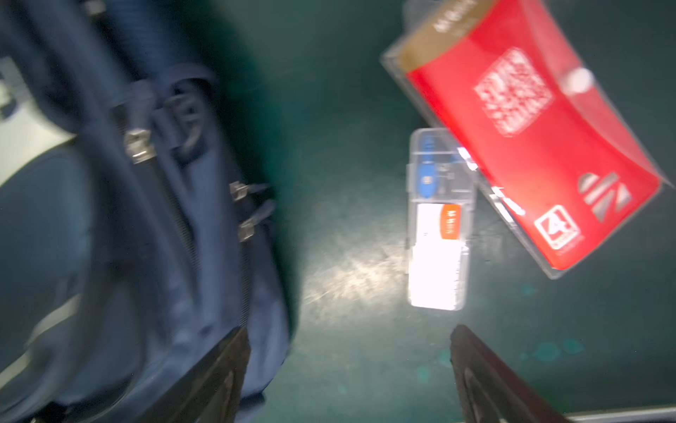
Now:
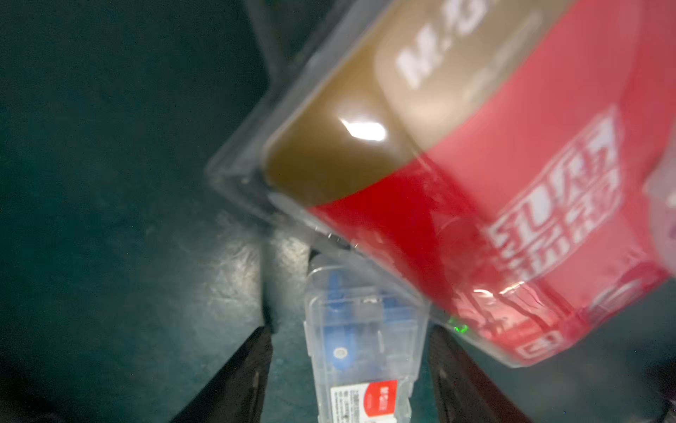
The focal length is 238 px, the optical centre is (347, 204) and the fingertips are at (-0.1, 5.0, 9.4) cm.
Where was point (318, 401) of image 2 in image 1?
[411, 220]
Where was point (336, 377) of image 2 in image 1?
[422, 200]
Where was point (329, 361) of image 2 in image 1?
[419, 186]
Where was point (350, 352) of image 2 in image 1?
[432, 180]
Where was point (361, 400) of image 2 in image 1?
[437, 219]
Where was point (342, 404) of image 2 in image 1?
[425, 221]
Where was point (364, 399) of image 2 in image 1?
[439, 219]
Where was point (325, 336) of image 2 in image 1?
[418, 163]
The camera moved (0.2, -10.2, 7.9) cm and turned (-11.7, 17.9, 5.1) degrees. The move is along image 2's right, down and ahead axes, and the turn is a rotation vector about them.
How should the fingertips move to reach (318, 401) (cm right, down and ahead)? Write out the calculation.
Match in image 1: (411, 220)
Lens distortion: small
Corrected for the turn = (411, 220) rotated by (11.7, -17.9, -5.1) degrees = (334, 169)
Disparity in y = 169 - 401 = -232 px
Pixels from centre = 169 - 204 = -35 px
Depth = (focal length × move down - pixels from centre × move ahead) / disparity = (238 × (-10.2) - (-35) × 7.9) / (-232) = (-2427.6 - (-276.5)) / (-232) = -2151.1 / (-232) = 9.3 cm
Right of the camera ≈ -1.2 cm
Down from the camera ≈ 7.2 cm
Offset = (right, down, depth) - fingertips = (-1.2, 7.2, 9.3) - (-0.1, 5.0, 9.4) = (-1.1, 2.2, -0.1) cm
Would closing now pinch that exact spot? no
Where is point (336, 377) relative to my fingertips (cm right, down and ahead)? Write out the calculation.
Match in image 1: (422, 200)
Lens distortion: small
Corrected for the turn = (422, 200) rotated by (11.7, -17.9, -5.1) degrees = (343, 148)
Disparity in y = 148 - 377 = -229 px
Pixels from centre = 148 - 204 = -56 px
Depth = (focal length × move down - pixels from centre × move ahead) / disparity = (238 × (-10.2) - (-56) × 7.9) / (-229) = (-2427.6 - (-442.4)) / (-229) = -1985.2 / (-229) = 8.7 cm
Right of the camera ≈ -0.4 cm
Down from the camera ≈ 5.9 cm
Offset = (right, down, depth) - fingertips = (-0.4, 5.9, 8.7) - (-0.1, 5.0, 9.4) = (-0.3, 0.9, -0.7) cm
Would closing now pinch that exact spot? yes
